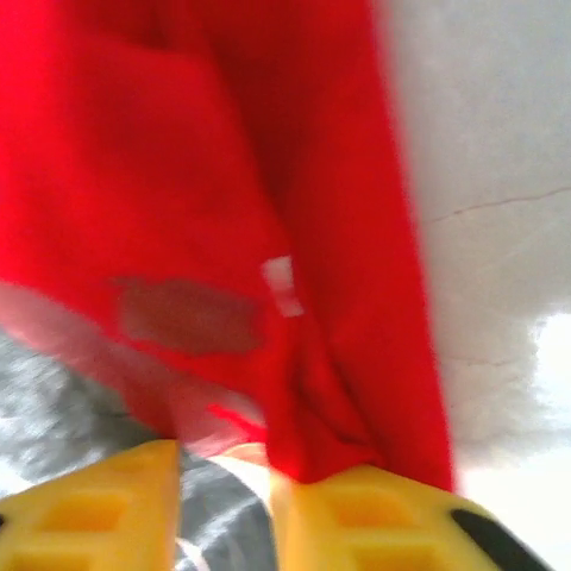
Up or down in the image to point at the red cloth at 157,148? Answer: Up.
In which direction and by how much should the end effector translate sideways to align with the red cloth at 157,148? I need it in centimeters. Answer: 1.0 cm to the left.
